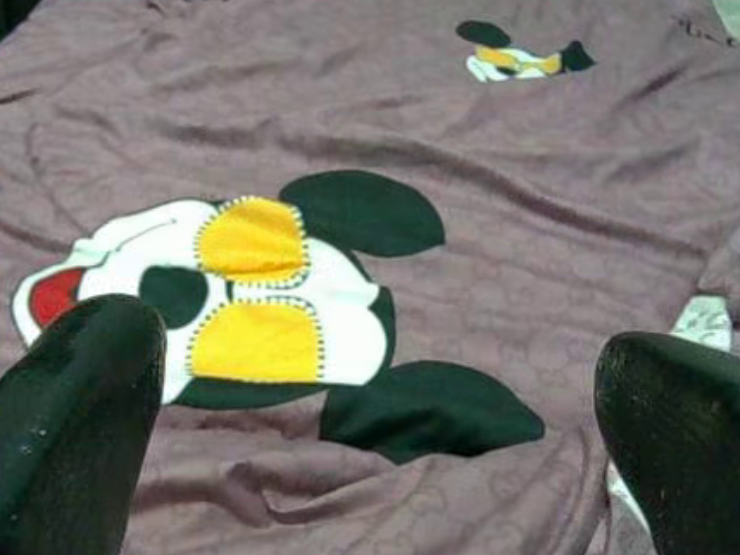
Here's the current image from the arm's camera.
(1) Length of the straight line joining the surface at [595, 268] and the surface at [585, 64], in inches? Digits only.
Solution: 12
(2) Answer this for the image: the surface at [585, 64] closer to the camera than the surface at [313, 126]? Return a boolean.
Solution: false
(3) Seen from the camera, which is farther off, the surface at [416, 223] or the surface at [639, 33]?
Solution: surface at [639, 33]
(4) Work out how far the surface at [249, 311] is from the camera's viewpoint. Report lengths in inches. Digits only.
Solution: 15
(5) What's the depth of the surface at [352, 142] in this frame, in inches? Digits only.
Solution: 19
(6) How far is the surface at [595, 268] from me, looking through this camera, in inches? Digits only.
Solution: 17
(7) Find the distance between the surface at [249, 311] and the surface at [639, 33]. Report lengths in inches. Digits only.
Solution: 22
